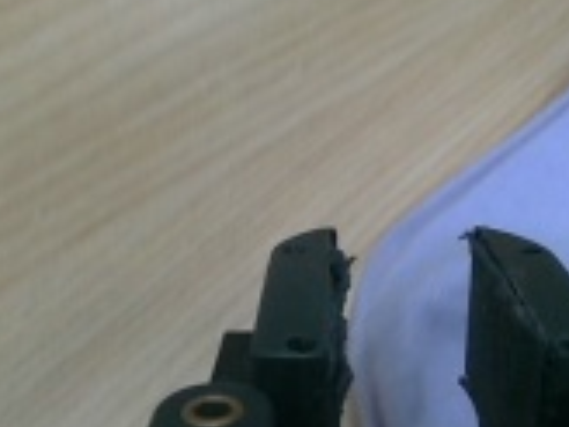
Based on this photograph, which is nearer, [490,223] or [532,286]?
[532,286]

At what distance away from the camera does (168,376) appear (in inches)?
5.66

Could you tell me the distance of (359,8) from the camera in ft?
0.632

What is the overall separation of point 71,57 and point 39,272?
2.21 inches

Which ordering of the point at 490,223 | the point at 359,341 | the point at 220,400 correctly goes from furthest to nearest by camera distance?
the point at 490,223
the point at 359,341
the point at 220,400

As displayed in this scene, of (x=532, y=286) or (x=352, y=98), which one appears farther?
(x=352, y=98)

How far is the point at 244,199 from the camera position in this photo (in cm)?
16.4

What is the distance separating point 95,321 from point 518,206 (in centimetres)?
9.2

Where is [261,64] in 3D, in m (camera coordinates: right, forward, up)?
(-0.005, 0.183, 0.035)

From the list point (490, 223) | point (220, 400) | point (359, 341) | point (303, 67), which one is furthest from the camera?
point (303, 67)

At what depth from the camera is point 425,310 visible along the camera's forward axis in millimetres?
136

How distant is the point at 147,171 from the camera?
0.547 feet

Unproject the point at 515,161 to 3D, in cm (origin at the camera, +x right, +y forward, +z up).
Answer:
(5.2, 16.9, 1.2)

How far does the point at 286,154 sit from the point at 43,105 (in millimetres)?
56

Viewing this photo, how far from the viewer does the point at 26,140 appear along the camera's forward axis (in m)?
0.170

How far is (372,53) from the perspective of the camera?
186mm

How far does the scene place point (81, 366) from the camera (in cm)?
14.5

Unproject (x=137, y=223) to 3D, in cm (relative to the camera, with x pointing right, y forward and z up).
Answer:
(-3.1, 16.0, -0.2)

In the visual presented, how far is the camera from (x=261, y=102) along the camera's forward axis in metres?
0.177

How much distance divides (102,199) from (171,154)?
0.060 feet

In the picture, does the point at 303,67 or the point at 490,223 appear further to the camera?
the point at 303,67

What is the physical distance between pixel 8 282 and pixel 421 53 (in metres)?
0.109

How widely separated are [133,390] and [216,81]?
0.247 ft
